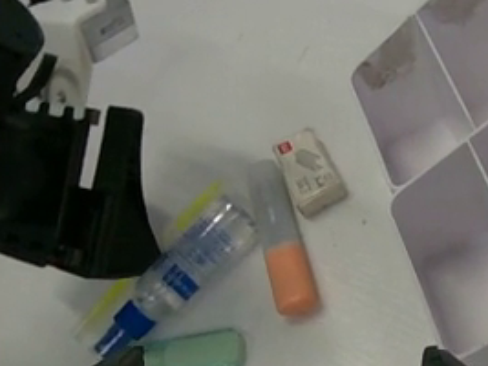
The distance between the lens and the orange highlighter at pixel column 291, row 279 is 426 mm.
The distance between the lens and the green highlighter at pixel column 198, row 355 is 429 mm.
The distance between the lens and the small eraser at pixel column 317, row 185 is 451 mm.
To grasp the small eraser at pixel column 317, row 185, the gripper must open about 30 mm.
